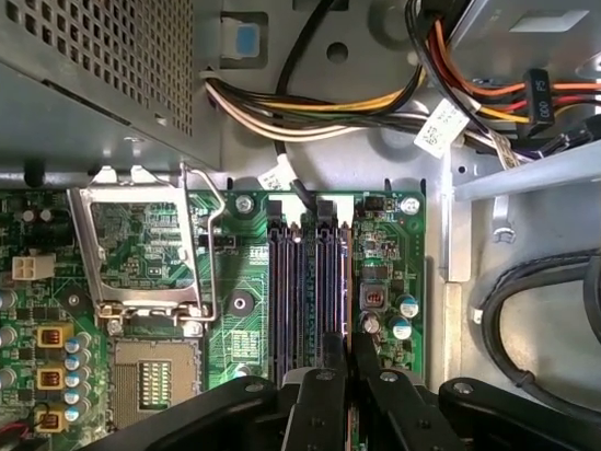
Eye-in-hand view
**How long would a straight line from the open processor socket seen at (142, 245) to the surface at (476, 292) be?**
15.3 centimeters

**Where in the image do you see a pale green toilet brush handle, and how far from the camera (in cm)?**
Not in view

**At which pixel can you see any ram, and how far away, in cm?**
(348, 311), 18.4 centimeters

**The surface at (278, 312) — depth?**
18.4 centimeters

